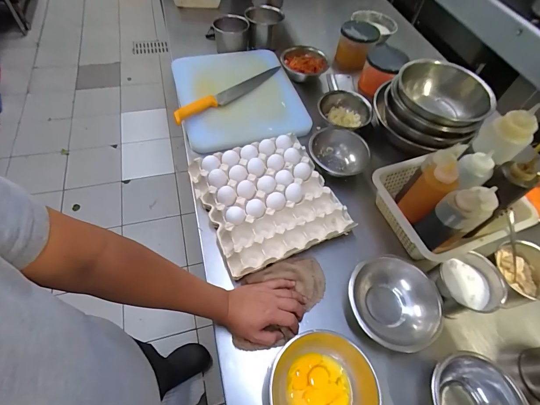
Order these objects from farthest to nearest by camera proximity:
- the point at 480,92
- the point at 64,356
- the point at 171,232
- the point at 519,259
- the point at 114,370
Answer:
the point at 171,232 → the point at 480,92 → the point at 519,259 → the point at 114,370 → the point at 64,356

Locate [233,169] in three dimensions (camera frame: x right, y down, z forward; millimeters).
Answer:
(-86, -77, 687)

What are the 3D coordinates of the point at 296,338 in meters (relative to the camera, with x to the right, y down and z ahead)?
(0.045, 0.227, 0.496)

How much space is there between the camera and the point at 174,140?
2066 mm

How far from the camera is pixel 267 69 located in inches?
40.25

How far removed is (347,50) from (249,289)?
93.4 cm

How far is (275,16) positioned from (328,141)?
628 millimetres

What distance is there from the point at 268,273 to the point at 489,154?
0.489m

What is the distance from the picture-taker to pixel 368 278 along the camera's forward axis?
1.958ft

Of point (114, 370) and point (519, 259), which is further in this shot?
point (519, 259)

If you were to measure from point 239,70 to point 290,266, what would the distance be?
74.2 centimetres

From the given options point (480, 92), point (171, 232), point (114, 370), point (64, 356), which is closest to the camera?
point (64, 356)

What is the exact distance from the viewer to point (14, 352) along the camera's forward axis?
199 mm

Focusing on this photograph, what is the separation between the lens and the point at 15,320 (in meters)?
0.211

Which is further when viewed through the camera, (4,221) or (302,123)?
(302,123)

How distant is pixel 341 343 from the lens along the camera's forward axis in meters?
0.484

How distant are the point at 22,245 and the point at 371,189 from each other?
672mm

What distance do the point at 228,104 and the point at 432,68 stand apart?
0.564 meters

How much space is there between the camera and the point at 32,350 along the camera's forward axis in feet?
0.695

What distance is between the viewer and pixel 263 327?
1.690ft

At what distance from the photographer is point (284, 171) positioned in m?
0.701

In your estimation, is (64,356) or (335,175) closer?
(64,356)

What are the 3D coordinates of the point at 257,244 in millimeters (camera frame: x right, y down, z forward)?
(-26, 84, 600)
